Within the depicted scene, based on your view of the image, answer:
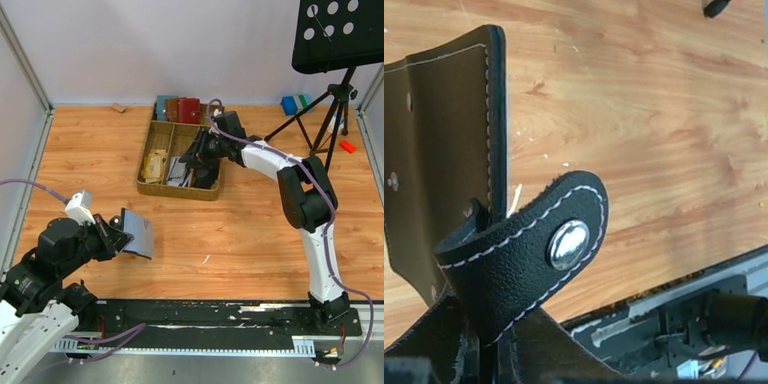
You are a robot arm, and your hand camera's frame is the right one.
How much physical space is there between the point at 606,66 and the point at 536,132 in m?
0.122

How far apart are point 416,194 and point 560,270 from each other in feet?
0.273

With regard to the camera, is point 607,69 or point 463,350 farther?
point 607,69

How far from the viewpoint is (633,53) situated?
0.534m

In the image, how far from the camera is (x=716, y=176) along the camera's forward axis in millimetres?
660

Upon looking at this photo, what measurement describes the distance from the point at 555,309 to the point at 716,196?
12.45 inches

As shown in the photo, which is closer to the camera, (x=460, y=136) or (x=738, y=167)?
(x=460, y=136)

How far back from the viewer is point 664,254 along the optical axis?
22.05 inches

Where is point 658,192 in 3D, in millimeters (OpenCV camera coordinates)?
(87, 1, 557)

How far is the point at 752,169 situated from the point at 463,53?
27.04 inches

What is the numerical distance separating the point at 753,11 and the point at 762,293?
1.338 feet

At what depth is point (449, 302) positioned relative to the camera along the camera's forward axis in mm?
100

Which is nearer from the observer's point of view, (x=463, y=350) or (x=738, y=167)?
(x=463, y=350)

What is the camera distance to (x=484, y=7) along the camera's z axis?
383 mm

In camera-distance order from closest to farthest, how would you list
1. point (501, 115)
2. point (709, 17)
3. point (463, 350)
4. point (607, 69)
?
point (463, 350)
point (501, 115)
point (607, 69)
point (709, 17)

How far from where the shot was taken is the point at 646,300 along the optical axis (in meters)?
0.530

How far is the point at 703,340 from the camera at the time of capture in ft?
1.943

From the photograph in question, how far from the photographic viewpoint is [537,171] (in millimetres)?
419

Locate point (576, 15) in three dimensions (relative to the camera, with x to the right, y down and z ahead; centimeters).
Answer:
(-0.1, -16.4, 46.8)

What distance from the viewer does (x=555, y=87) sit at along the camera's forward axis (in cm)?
44.0

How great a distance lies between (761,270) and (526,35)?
51.1cm

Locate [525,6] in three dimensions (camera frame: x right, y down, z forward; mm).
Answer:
(-44, -156, 418)

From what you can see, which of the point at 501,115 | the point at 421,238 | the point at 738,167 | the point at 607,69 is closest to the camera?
the point at 501,115
